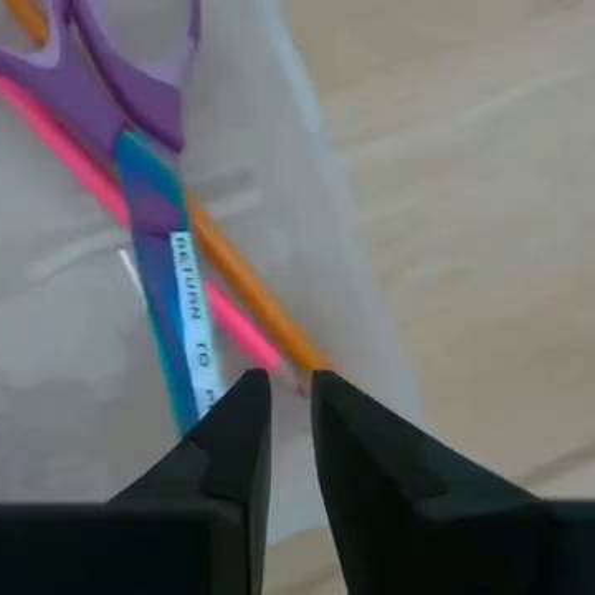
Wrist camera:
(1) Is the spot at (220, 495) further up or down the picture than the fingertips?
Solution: down
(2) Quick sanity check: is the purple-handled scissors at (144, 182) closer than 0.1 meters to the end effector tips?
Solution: yes
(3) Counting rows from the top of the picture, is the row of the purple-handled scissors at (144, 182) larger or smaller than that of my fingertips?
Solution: smaller
